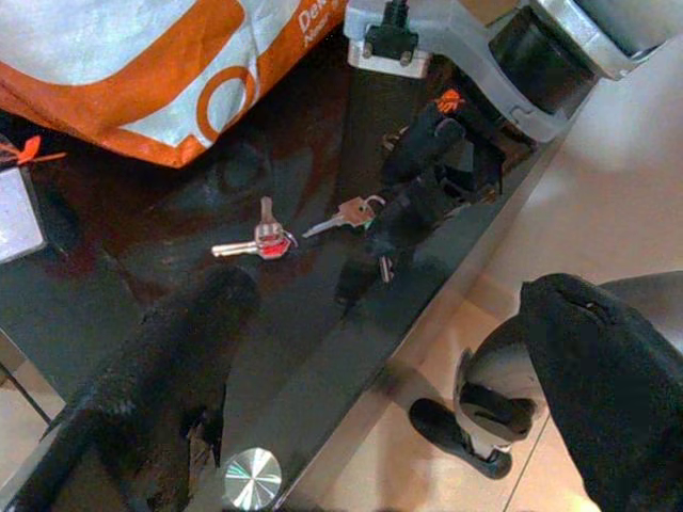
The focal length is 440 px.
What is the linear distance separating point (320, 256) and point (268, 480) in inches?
4.85

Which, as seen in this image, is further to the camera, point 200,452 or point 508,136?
point 508,136

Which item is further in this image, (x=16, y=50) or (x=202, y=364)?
(x=16, y=50)

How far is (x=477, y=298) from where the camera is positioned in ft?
2.81

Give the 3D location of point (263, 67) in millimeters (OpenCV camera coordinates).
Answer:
(-58, -134, 306)

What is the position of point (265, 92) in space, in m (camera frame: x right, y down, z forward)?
(-0.059, -0.121, 0.318)

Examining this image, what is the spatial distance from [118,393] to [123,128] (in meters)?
0.24

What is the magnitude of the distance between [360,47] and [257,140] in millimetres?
165

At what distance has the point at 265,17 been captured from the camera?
11.33 inches

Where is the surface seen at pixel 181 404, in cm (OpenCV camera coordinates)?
(-2.6, 2.3, 6.8)

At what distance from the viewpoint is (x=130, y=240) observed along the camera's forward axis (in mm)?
268

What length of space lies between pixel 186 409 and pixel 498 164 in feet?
0.55

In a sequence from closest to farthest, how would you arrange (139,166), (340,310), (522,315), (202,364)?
(202,364)
(522,315)
(340,310)
(139,166)

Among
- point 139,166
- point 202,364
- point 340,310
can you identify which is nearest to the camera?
point 202,364

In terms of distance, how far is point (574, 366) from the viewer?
0.268 ft

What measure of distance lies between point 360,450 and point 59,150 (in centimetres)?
62.9

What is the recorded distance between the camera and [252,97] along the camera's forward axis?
0.31 m

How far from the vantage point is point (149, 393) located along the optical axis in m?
0.06

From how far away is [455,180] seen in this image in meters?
0.20

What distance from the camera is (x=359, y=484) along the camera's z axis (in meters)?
0.70

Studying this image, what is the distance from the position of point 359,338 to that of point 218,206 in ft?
0.42

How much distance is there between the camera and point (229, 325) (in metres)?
0.09

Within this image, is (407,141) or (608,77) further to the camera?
(407,141)
